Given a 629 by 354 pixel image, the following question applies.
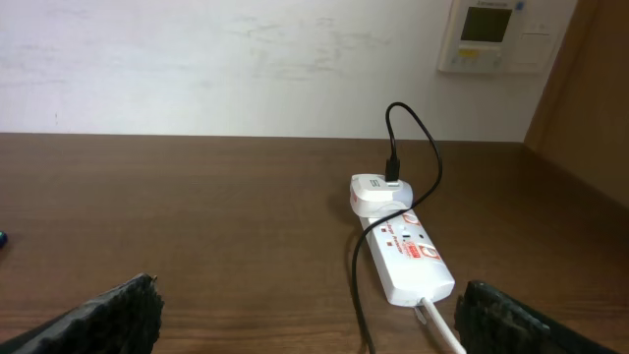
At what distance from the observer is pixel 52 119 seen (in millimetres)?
558

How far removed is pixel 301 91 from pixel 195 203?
0.281 metres

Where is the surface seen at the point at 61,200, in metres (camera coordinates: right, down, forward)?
(-0.318, 0.031, 0.402)

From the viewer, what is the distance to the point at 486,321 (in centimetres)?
8.1

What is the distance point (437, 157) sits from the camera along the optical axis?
56.9 cm

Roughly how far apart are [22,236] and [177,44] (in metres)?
0.346

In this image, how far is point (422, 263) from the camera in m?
0.311

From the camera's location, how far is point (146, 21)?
500 millimetres

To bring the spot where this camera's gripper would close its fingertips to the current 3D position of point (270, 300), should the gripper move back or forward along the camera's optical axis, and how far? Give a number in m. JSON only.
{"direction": "forward", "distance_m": 0.197}

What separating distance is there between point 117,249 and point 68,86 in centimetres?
36.8

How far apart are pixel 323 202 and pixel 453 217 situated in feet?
0.573

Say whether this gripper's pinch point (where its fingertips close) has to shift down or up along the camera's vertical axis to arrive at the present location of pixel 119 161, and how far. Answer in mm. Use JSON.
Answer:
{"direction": "up", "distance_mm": 57}

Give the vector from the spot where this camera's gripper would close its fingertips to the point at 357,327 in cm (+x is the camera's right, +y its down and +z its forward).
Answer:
(3.9, 9.6, 17.9)

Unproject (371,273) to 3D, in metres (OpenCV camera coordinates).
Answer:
(0.061, 0.101, 0.329)

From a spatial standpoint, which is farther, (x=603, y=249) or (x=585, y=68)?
(x=585, y=68)

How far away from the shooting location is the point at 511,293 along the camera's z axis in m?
0.318

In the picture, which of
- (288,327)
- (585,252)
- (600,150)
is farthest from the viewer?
(600,150)

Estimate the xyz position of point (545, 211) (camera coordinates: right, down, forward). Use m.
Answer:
(0.337, 0.051, 0.454)

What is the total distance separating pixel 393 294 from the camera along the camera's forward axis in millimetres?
289

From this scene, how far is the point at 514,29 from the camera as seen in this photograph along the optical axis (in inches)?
21.87

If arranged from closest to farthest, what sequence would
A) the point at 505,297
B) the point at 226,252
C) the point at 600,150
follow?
1. the point at 505,297
2. the point at 226,252
3. the point at 600,150

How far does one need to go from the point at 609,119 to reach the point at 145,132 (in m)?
0.789

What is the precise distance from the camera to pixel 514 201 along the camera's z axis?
0.472 meters

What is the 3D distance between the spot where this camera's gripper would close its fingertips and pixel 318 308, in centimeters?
21.1

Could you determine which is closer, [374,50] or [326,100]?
[374,50]

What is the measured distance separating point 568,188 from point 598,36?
10.22 inches
